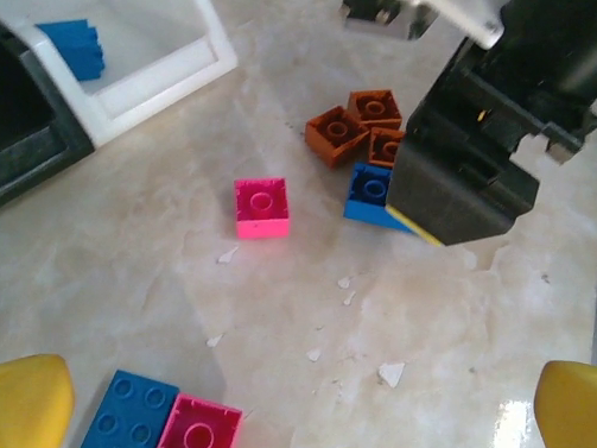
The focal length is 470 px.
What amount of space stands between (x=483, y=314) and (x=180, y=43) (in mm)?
291

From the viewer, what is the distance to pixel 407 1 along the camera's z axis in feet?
0.650

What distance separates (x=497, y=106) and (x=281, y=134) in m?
0.186

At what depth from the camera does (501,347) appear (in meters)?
0.263

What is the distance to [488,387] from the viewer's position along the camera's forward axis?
25.1cm

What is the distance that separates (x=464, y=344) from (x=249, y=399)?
0.403 feet

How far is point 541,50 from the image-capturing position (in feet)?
0.586

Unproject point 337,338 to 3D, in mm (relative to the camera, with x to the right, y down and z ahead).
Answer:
(22, 63, 261)

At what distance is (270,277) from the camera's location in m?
0.279

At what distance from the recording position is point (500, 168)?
189mm

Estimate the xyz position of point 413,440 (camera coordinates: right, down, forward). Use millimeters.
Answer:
(58, 108, 234)

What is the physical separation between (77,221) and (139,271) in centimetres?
5.5

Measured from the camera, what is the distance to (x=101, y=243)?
0.283m

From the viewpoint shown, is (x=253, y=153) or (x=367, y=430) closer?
(x=367, y=430)

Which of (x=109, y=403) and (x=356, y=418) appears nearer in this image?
(x=109, y=403)

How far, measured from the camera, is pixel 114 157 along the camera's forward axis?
0.320m

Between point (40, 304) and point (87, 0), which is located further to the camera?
point (87, 0)
